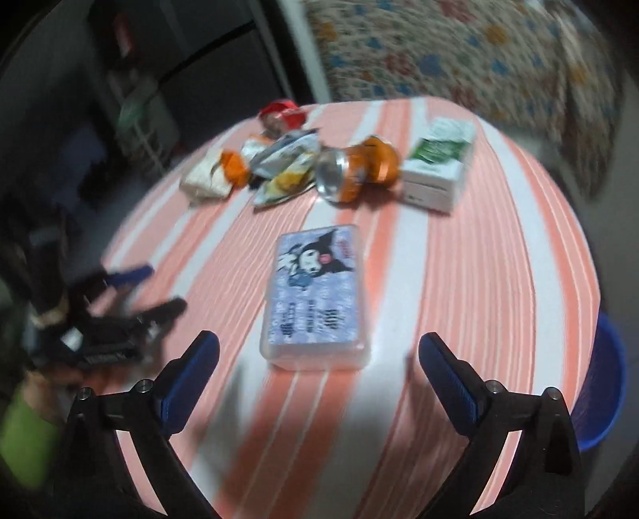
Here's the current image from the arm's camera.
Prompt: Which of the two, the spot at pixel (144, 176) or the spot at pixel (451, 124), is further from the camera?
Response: the spot at pixel (144, 176)

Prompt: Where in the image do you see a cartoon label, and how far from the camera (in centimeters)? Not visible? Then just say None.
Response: (316, 296), 13.2 cm

